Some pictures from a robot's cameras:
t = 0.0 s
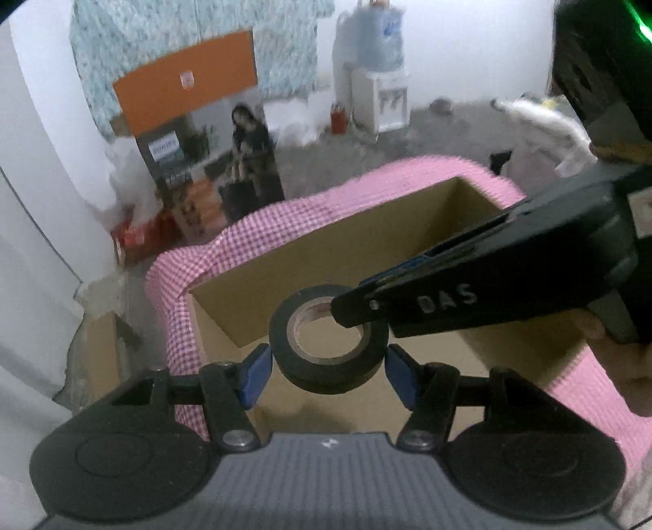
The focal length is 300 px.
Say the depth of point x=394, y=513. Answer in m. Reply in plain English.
In this image, the depth of point x=394, y=513 is roughly 0.039 m.
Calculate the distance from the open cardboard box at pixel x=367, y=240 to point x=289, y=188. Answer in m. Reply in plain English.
Going straight from the open cardboard box at pixel x=367, y=240 to point x=289, y=188 covers 1.102 m.
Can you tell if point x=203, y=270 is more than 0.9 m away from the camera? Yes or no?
No.
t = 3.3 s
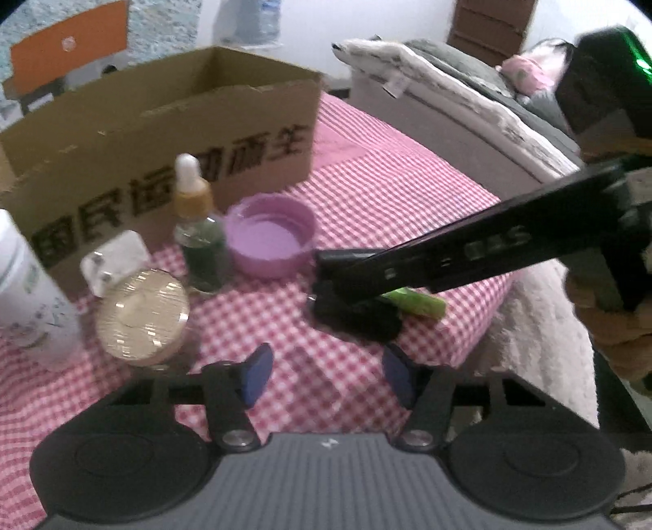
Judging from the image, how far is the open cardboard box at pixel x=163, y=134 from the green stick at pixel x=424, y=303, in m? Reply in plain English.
The Euclidean distance from the open cardboard box at pixel x=163, y=134 to the green stick at pixel x=424, y=303 measures 0.204 m.
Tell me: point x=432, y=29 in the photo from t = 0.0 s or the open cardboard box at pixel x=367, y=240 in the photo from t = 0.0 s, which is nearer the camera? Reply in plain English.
In the depth comparison of point x=432, y=29 in the photo from t = 0.0 s and the open cardboard box at pixel x=367, y=240 in the photo from t = 0.0 s, the closer one is the open cardboard box at pixel x=367, y=240 in the photo from t = 0.0 s.
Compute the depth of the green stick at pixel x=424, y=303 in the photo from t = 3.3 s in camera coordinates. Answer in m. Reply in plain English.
The camera is separated from the green stick at pixel x=424, y=303 in the photo from t = 3.3 s by 0.199 m.
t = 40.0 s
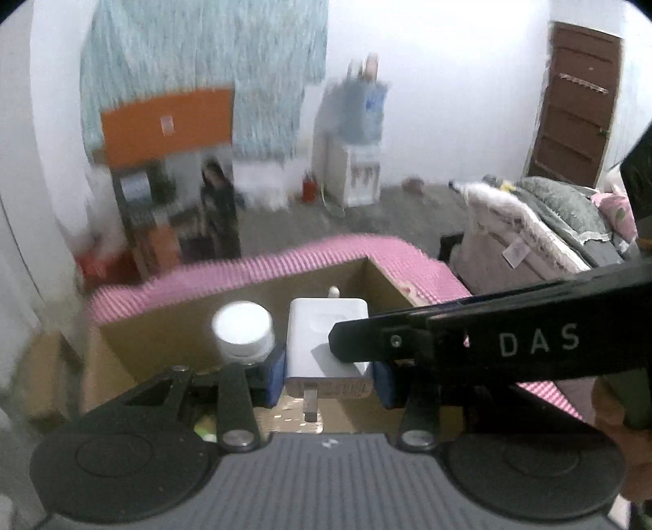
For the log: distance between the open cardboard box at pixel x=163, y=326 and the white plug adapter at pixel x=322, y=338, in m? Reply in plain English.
Straight-line distance, the open cardboard box at pixel x=163, y=326 to the white plug adapter at pixel x=322, y=338: 0.218 m.
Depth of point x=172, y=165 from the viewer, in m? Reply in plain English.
From the viewpoint of this photo, point x=172, y=165 is 0.875 m away.
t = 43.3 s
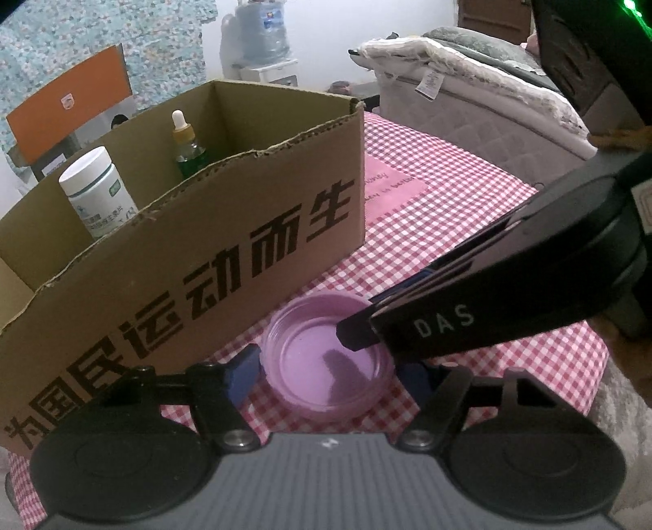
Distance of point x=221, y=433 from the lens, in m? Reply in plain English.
The camera is separated from point x=221, y=433 by 0.061 m.
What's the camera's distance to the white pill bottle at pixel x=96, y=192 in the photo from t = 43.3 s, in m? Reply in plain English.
Along the camera's viewing axis, the white pill bottle at pixel x=96, y=192 in the photo from t = 43.3 s is 0.188 m out.
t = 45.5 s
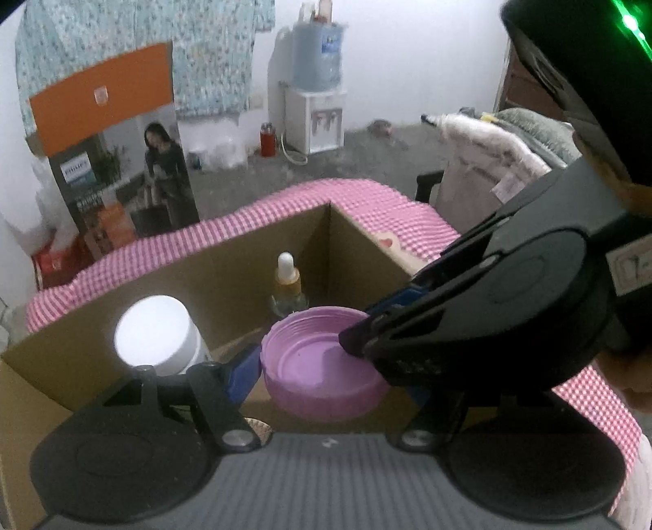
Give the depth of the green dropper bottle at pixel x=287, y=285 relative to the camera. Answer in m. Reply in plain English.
Relative to the camera, the green dropper bottle at pixel x=287, y=285 sits at a depth of 0.221 m.
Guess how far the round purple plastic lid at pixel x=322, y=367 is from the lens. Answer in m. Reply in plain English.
The camera depth at the round purple plastic lid at pixel x=322, y=367 is 0.150 m.
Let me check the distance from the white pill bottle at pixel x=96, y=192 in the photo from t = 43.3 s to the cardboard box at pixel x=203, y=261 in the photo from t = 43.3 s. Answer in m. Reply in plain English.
The white pill bottle at pixel x=96, y=192 in the photo from t = 43.3 s and the cardboard box at pixel x=203, y=261 in the photo from t = 43.3 s sit about 0.154 m from each other.
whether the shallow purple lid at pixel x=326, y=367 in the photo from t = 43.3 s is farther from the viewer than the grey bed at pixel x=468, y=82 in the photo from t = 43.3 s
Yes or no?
No.
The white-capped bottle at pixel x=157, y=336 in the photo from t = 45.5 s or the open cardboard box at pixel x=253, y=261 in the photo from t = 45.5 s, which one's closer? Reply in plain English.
In the comparison between the open cardboard box at pixel x=253, y=261 in the photo from t = 45.5 s and the white-capped bottle at pixel x=157, y=336 in the photo from t = 45.5 s, the closer to the camera is the white-capped bottle.
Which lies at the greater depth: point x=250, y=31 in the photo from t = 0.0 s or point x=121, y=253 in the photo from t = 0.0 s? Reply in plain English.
Between point x=250, y=31 in the photo from t = 0.0 s and point x=121, y=253 in the photo from t = 0.0 s, the greater distance from the camera belongs to point x=121, y=253 in the photo from t = 0.0 s.
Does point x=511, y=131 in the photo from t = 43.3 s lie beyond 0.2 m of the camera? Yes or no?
Yes.
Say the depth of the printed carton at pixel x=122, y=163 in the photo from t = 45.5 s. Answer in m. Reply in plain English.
The printed carton at pixel x=122, y=163 in the photo from t = 45.5 s has a depth from the camera of 0.740 m.
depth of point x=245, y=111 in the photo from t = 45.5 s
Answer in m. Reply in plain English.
Seen from the camera, point x=245, y=111 in the photo from t = 45.5 s lies at a depth of 1.453 m.
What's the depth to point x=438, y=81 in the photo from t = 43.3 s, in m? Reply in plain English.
The range from the camera to point x=438, y=81 in the photo from t = 43.3 s is 0.503 m.
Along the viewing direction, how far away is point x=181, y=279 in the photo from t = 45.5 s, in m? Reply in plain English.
In camera coordinates, point x=181, y=279 in the photo from t = 45.5 s has a depth of 0.199 m.
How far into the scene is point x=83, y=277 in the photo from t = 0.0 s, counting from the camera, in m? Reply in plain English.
The camera depth at point x=83, y=277 in the photo from t = 0.0 s is 1.074 m.
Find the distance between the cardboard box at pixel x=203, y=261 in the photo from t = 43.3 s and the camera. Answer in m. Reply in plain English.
From the lens, the cardboard box at pixel x=203, y=261 in the photo from t = 43.3 s is about 0.135 m away.
